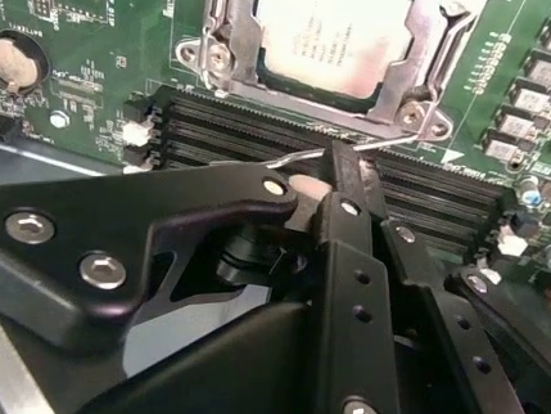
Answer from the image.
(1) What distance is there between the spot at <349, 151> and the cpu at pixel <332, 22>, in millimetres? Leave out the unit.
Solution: 42
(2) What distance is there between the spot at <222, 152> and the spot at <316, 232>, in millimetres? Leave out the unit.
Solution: 107
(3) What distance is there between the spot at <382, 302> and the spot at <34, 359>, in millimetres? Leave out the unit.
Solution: 53
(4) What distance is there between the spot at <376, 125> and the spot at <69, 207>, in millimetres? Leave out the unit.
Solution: 131
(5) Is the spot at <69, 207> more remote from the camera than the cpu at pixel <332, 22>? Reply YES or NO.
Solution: NO
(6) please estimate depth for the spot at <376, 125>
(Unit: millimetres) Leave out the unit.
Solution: 186
